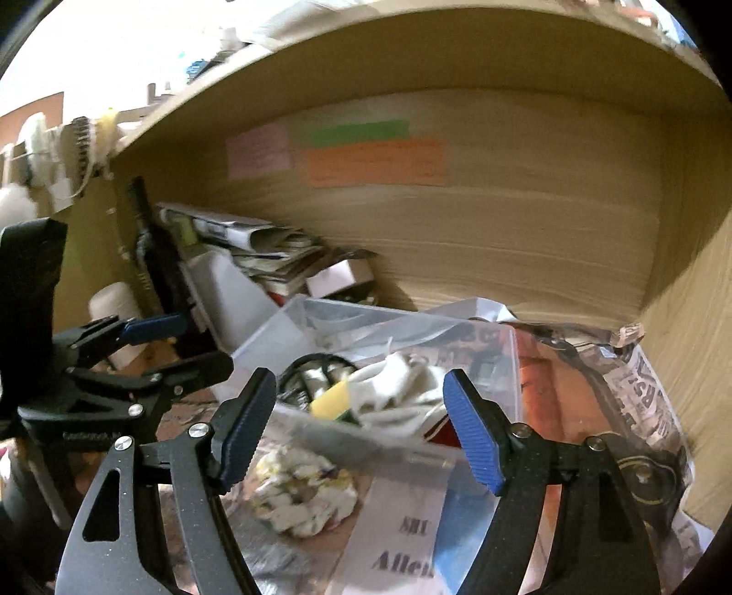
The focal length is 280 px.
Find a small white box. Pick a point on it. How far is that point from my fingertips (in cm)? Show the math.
Where the fingertips would meet: pixel (360, 381), depth ≈ 12.9 cm
Small white box: pixel (354, 271), depth ≈ 38.0 cm
Ahead = object depth − fingertip depth = 38.0 − 12.9 = 25.1 cm
Right of the fingertips ≈ -0.6 cm
Down from the fingertips ≈ -8.0 cm
Total distance = √(ahead² + right² + down²) = √(25.1² + (-0.6)² + (-8.0)²) = 26.4 cm
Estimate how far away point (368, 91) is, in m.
0.276
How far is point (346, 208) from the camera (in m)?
0.404
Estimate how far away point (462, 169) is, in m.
0.309
